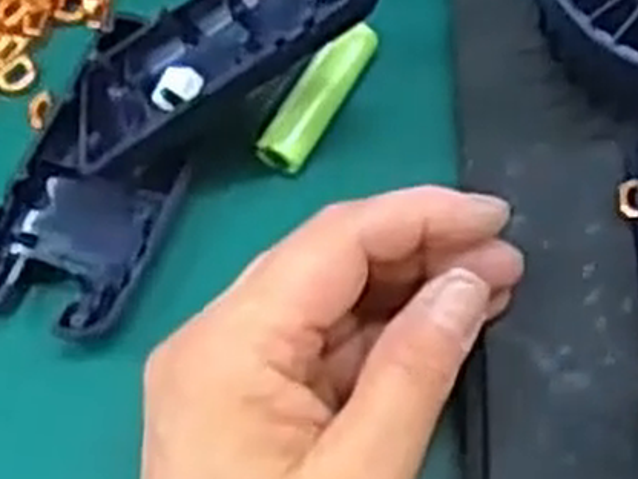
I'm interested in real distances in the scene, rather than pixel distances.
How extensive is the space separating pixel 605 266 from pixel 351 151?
0.297 feet

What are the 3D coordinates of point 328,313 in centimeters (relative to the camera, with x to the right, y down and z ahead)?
(0.3, 1.6, 27.9)

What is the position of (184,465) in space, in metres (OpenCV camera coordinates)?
(-0.027, 0.048, 0.271)

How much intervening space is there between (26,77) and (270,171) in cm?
7.9

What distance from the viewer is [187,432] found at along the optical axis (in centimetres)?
27.2

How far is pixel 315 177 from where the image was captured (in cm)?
36.9

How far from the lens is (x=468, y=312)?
28.8cm

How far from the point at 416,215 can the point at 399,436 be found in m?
0.050

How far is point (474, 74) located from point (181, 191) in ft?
0.307

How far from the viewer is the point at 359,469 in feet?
0.875

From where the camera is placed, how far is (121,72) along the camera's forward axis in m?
0.367

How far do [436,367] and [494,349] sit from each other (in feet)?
0.119

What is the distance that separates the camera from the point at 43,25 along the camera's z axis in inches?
15.24

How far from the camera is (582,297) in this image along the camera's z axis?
0.316 metres

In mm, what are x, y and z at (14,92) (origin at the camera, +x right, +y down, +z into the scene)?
(-88, -43, 380)

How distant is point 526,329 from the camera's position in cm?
31.4

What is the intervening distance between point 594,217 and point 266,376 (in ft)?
0.350

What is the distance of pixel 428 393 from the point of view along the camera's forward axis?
27.9 cm
